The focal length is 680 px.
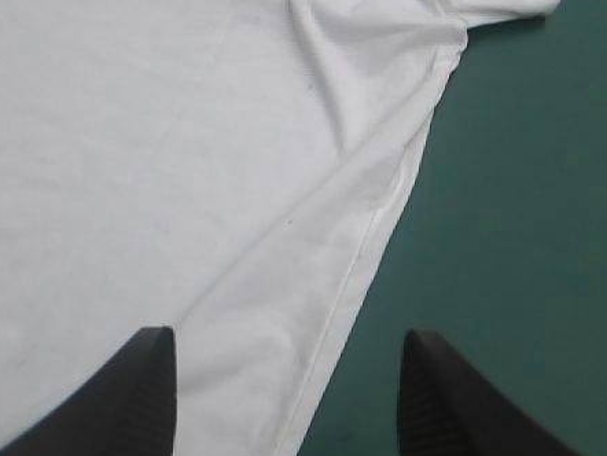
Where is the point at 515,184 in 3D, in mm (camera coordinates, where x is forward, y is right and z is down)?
(413, 127, -26)

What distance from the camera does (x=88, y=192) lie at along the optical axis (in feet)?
1.356

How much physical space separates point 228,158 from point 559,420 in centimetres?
23.7

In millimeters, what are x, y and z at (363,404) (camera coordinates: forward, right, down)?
(374, 32, 95)

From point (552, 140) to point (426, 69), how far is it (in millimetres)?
90

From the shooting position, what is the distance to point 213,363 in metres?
0.378

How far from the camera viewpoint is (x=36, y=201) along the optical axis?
412mm

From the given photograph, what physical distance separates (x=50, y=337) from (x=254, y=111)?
18.3 centimetres

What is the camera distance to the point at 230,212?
1.339 ft

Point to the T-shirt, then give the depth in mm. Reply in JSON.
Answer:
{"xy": [50, 149], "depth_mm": 423}

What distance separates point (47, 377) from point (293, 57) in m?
0.247

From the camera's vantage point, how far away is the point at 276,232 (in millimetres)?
402

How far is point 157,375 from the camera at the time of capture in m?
0.105

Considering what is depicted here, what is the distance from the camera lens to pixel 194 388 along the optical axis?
0.374 m

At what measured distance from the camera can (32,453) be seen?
7.9 cm
